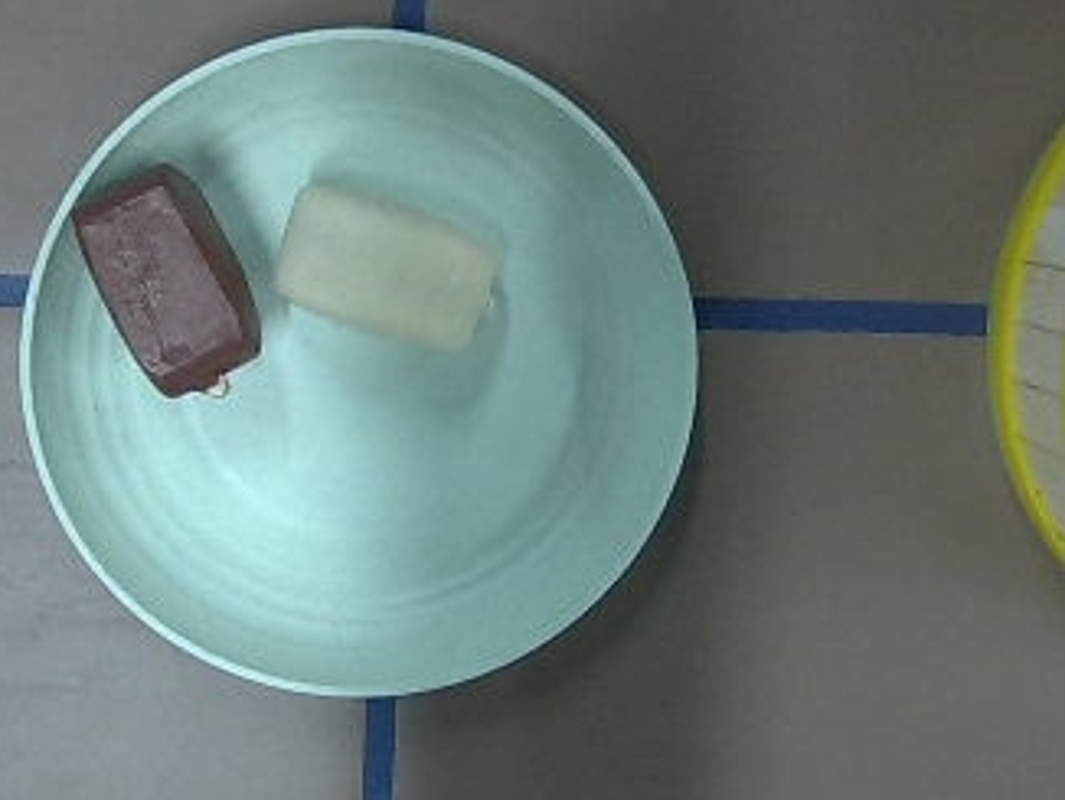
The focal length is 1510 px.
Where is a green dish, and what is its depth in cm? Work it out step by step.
Location: (387, 517)
Endpoints: (21, 362), (694, 362)
Size in the image = 694 - 21 = 673 px
Physical size ≈ 19.9 cm
Distance from the camera = focal length · physical size / size in the image = 1510 · 19.9 / 673 = 44.6 cm
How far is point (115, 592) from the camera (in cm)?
45.7
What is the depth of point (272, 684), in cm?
46.2
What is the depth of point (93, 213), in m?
0.422
